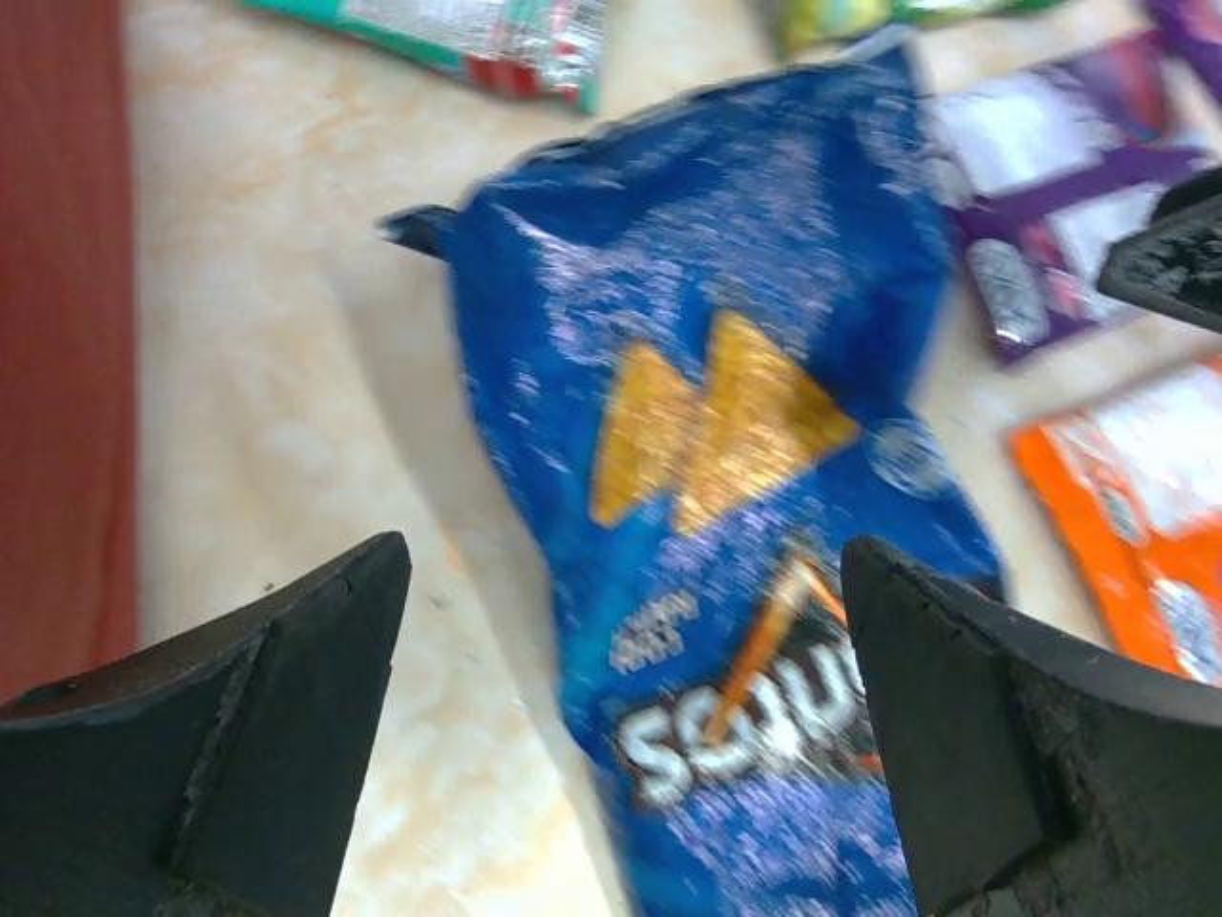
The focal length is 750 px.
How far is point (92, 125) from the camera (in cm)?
24.1
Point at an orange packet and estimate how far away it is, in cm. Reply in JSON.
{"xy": [1121, 469], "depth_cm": 30.7}
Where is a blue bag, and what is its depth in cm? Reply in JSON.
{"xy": [697, 287], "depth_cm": 24.5}
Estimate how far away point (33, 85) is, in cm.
20.4
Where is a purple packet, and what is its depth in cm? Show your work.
Position in the image: (1058, 153)
Opposite edges: (1037, 65), (1125, 317)
Apparent span = √((1125 - 1037)² + (317 - 65)²) = 267 px
Physical span ≈ 12.4 cm
Depth = focal length × physical span / apparent span = 750 × 12.4 / 267 = 34.8 cm
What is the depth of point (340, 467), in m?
0.27
